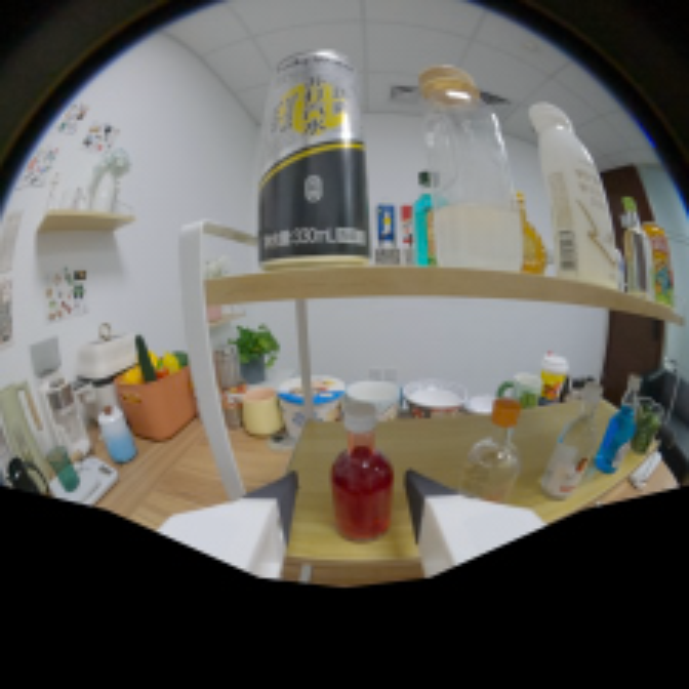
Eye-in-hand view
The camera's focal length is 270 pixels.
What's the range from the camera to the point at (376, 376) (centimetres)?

202.3

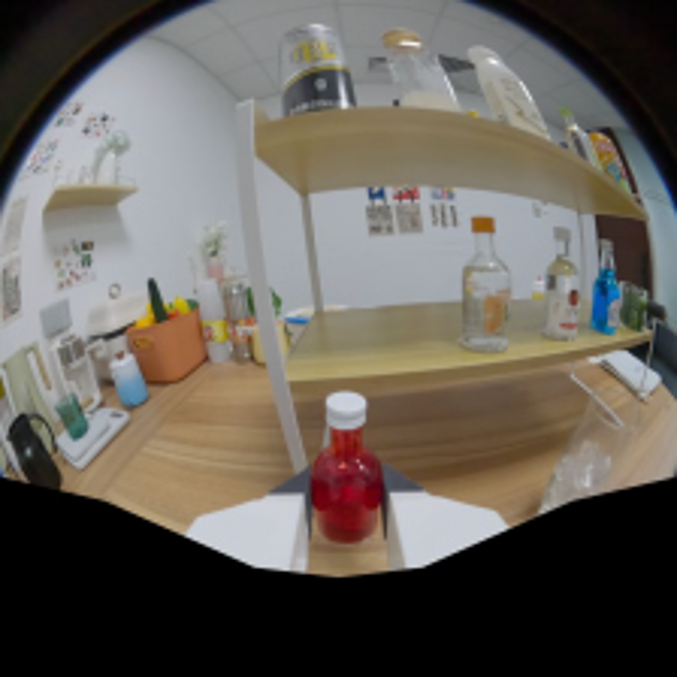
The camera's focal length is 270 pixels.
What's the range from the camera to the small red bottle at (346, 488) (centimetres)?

9.9

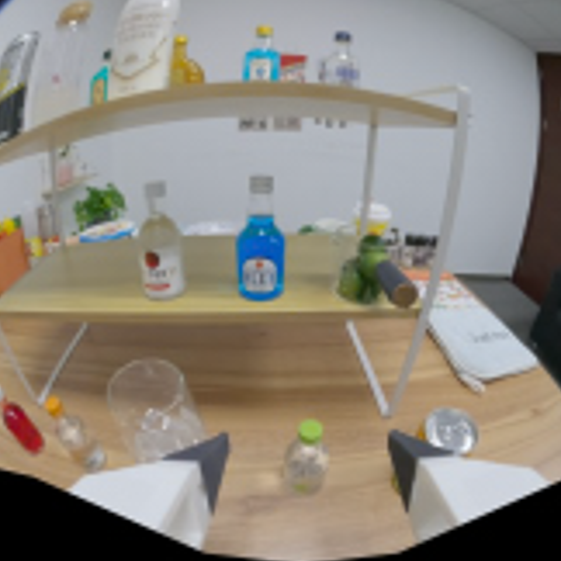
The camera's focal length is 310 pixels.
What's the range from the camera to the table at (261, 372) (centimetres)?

39.3

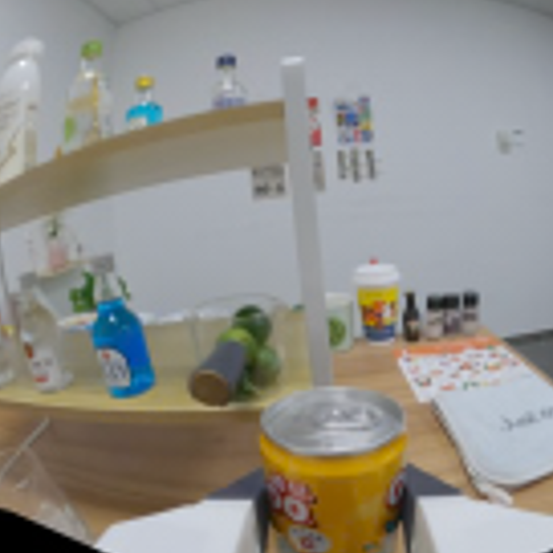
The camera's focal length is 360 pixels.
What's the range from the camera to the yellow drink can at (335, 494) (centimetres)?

8.5

